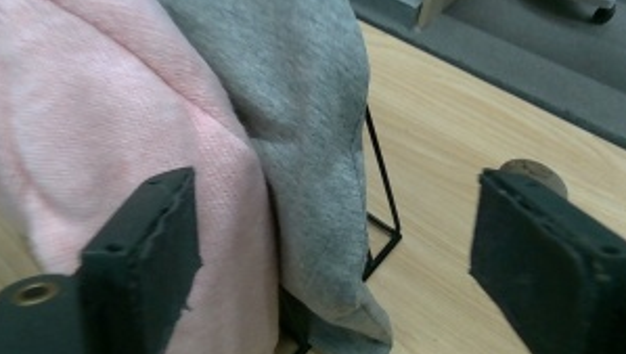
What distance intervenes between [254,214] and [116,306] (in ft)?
0.272

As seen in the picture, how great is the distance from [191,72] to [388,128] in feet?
0.810

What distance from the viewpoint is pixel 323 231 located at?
151 millimetres

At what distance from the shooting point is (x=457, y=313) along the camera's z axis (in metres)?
0.267

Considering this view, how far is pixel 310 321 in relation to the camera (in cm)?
24.3

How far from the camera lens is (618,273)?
66 millimetres

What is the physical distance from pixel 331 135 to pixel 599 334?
88 mm

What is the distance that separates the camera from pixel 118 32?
0.119 metres

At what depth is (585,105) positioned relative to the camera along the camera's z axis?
1279mm

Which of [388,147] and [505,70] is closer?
[388,147]

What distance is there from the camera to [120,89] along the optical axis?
11.7cm

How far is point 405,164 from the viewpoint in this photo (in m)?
0.335

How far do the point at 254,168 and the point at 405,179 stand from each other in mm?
204

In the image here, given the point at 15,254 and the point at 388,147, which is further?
the point at 388,147

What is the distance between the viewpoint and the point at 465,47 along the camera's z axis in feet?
4.664

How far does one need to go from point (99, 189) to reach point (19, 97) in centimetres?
2.9

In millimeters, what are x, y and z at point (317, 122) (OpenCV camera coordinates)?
(1, -17, 138)

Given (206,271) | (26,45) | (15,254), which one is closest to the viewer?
(26,45)

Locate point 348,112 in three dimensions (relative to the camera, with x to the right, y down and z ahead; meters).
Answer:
(0.011, -0.020, 0.140)

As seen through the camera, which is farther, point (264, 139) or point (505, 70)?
point (505, 70)

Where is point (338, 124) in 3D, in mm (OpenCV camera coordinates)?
(8, -16, 140)

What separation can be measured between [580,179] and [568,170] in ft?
0.033

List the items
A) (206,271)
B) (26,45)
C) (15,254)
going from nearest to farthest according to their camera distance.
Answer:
(26,45) → (206,271) → (15,254)
